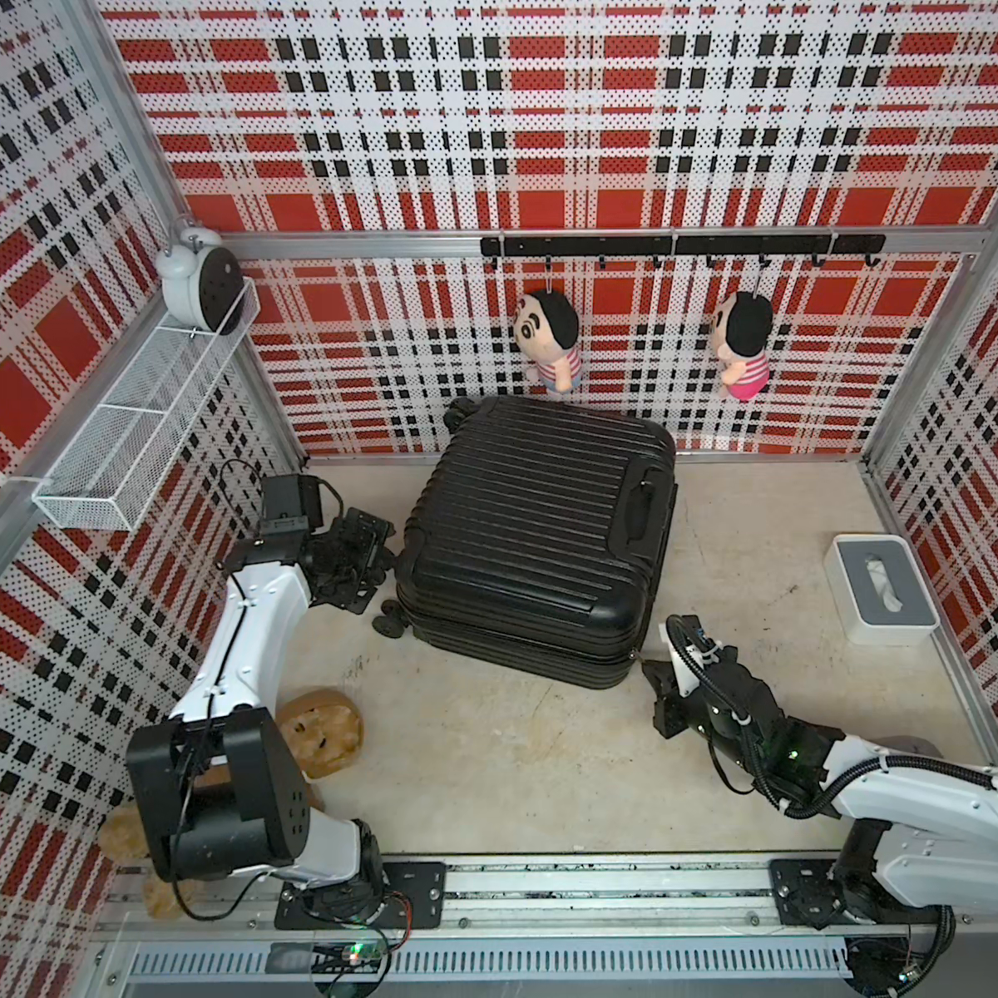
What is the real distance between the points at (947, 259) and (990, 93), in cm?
23.2
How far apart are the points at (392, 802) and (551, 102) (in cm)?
95.3
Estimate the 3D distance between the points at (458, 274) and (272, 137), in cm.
30.0
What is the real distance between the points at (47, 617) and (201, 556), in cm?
29.1
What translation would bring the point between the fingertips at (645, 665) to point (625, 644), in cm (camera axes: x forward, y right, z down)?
-0.9, -2.8, -3.2
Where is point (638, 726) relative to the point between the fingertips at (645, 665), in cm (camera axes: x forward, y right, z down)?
5.3, -0.4, 10.2
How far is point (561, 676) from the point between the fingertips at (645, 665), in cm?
13.7
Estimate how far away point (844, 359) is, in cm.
111.7
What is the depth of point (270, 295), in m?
1.000
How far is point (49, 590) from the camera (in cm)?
67.7
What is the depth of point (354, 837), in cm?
65.5
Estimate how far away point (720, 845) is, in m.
0.794
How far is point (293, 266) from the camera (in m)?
0.962
